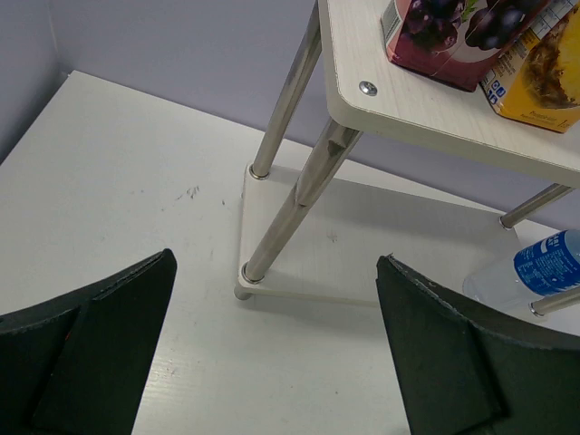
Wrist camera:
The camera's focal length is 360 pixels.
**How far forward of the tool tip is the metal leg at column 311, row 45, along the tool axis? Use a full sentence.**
The metal leg at column 311, row 45 lies ahead of the gripper tips, along the gripper axis, by 27.2 cm.

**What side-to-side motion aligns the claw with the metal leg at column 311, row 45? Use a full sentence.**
The side offset from the fingertips to the metal leg at column 311, row 45 works out to 2.5 cm to the right.

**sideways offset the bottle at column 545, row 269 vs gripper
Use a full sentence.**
Centering the tool tip on the bottle at column 545, row 269 calls for a sideways translation of 31.4 cm to the right.

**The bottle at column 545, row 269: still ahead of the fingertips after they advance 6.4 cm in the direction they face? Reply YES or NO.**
YES

